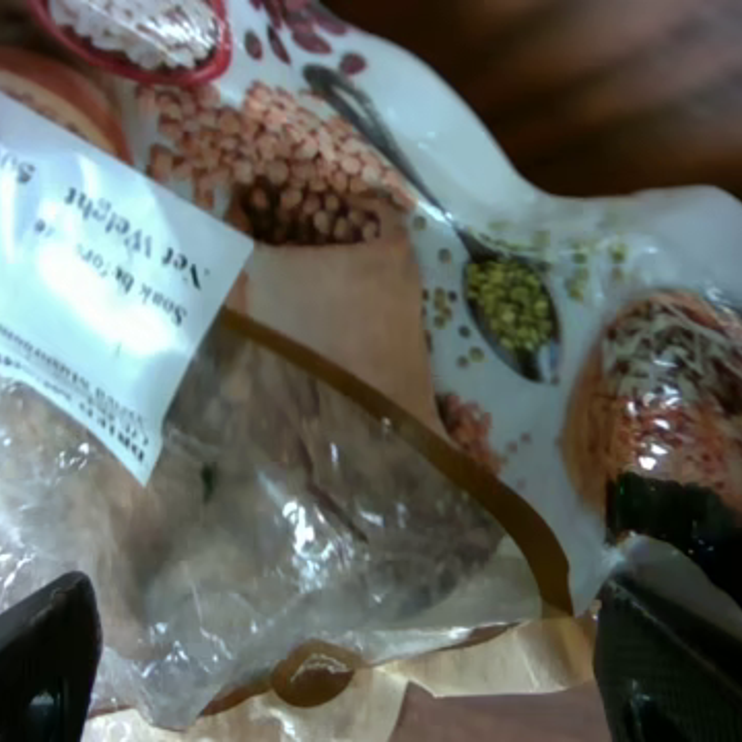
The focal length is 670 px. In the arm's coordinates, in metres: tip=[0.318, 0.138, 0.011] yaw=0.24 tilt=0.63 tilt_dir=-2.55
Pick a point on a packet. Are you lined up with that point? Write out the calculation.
Packet: pixel (611, 336)
Where the gripper would land if lowered vertically: (367, 584)
Error right in the picture ~ 0.020 m
Error up in the picture ~ 0.043 m
Picture right, in the arm's axes = (cos(yaw), sin(yaw)) = (cos(0.24), sin(0.24)) = (0.971, 0.238)
Picture up, in the arm's axes = (-sin(yaw), cos(yaw)) = (-0.238, 0.971)
Move = error right * picture right + error up * picture up = 0.020 * (0.971, 0.238) + 0.043 * (-0.238, 0.971) = (0.009, 0.047) m
New position = tip + move = (0.318, 0.138) + (0.009, 0.047) = (0.327, 0.185) m
Length of the move = sqrt(0.009**2 + 0.047**2) = 0.048 m
Lined up (within 0.02 m)? 0.048 >= 0.02, so no
